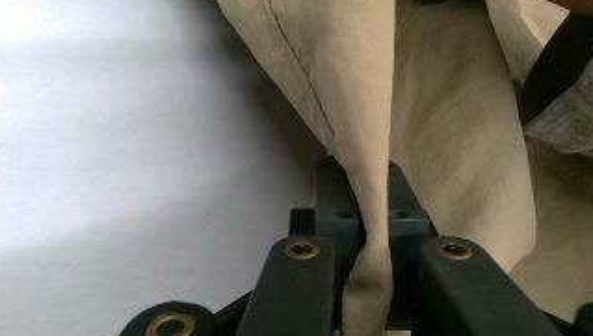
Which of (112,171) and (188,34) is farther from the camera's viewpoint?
(188,34)

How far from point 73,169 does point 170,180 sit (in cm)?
2.4

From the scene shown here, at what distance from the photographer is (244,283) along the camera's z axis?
0.391 ft

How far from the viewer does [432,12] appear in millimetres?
171

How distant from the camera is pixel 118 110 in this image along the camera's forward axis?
0.388 feet

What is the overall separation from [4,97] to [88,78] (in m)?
0.020

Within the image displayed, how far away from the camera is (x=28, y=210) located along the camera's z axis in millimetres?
100

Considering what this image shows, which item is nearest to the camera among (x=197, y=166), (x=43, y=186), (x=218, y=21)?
(x=43, y=186)

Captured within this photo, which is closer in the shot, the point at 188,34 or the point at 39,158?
the point at 39,158

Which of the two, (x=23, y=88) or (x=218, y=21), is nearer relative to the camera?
(x=23, y=88)

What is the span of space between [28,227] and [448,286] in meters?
0.095

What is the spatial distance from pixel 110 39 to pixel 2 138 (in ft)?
0.133

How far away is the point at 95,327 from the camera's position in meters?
0.099

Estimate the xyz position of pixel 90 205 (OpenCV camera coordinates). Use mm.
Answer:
(-53, 10, 107)

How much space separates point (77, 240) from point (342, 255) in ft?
0.219

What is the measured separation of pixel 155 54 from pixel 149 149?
3.2 centimetres

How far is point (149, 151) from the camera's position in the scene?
11.9 centimetres

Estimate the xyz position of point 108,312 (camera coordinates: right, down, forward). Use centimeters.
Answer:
(-4.6, 3.6, 10.1)

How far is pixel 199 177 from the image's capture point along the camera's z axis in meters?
0.123

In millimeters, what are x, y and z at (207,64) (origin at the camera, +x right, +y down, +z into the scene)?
(-29, -34, 138)

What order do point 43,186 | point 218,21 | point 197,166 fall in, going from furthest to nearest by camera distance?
point 218,21
point 197,166
point 43,186

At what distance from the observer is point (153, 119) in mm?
122

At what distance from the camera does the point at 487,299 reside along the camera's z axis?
59 mm
